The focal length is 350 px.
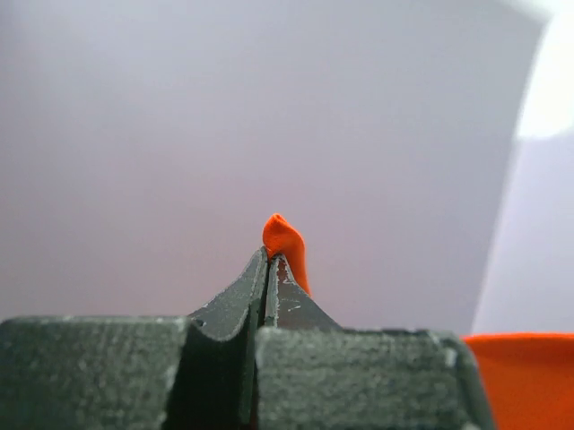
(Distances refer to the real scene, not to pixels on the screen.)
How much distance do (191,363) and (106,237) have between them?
70.5 cm

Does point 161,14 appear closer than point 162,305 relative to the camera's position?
Yes

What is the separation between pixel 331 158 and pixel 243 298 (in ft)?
2.386

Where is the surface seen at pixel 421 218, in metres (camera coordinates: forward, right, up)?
(0.903, 0.349, -0.002)

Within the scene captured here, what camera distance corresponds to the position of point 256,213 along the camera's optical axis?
2.472ft

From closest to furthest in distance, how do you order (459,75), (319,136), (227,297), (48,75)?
1. (227,297)
2. (48,75)
3. (319,136)
4. (459,75)

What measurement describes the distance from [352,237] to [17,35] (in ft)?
2.456

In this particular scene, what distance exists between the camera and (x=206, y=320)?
7.7 cm

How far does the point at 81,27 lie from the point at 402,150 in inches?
27.88

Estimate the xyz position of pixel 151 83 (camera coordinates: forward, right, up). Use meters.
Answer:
(0.650, -0.251, 0.249)

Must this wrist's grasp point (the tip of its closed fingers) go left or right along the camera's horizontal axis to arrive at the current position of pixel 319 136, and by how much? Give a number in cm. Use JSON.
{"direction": "right", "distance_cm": 8.1}

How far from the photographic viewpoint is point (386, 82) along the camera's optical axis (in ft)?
2.669

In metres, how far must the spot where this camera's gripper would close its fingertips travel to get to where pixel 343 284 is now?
0.733

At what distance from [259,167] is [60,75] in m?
0.390

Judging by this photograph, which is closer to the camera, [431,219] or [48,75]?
[48,75]

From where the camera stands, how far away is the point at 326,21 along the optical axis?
74.6cm

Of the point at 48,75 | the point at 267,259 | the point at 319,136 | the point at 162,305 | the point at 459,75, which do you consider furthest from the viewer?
the point at 459,75

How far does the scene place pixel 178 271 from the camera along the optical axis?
71.7 cm

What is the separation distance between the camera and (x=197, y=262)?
2.386 ft

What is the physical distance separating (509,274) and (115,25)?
42.35 inches

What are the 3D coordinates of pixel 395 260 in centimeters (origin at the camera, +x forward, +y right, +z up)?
(89.6, 28.2, -11.0)

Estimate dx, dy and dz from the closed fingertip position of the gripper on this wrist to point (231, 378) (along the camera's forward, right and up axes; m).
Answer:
(-0.096, -0.002, -0.007)

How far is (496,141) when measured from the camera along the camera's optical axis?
0.949 m

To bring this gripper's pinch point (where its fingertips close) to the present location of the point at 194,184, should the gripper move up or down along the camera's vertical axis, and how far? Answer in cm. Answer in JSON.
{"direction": "up", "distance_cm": 8.4}

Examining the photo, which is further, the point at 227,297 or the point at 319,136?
the point at 319,136

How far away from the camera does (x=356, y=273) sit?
2.824 feet

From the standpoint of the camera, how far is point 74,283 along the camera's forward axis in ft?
2.153
